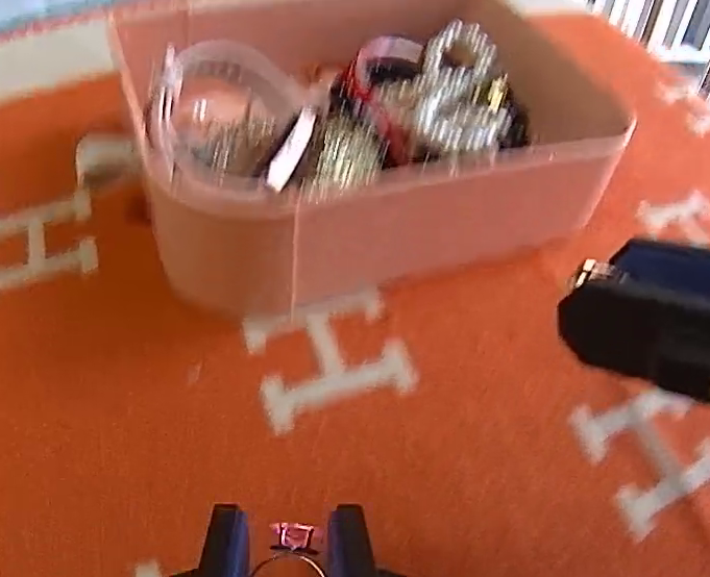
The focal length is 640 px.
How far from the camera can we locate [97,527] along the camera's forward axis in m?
0.149

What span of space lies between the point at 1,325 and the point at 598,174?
0.680 feet

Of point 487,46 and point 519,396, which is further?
point 487,46

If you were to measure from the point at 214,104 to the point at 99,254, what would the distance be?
91mm

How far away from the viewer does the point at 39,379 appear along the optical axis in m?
0.175

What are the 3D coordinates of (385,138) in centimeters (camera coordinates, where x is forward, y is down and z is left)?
(23.4, -5.6, -1.2)

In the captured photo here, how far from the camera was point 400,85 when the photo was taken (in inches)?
10.42

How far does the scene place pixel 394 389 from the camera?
0.610 feet

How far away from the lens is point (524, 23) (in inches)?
10.28

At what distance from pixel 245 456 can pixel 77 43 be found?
0.254 meters

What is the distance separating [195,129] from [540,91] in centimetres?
14.8

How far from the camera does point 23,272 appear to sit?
0.200 metres

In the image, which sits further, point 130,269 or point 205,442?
point 130,269

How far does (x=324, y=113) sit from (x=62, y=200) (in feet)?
0.368

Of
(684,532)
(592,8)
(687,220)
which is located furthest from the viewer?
(592,8)

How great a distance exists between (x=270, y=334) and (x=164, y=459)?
0.051 meters

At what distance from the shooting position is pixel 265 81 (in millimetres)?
232

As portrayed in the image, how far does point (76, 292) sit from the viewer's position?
0.645 feet

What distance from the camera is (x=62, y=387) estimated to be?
0.571ft

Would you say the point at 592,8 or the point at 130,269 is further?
the point at 592,8

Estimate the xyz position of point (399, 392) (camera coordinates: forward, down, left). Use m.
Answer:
(0.186, 0.030, -0.013)

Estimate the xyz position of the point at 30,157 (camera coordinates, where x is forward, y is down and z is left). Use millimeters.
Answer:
(239, -57, 133)

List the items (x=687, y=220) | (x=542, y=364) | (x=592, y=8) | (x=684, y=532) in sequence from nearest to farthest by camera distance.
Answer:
(x=684, y=532) → (x=542, y=364) → (x=687, y=220) → (x=592, y=8)
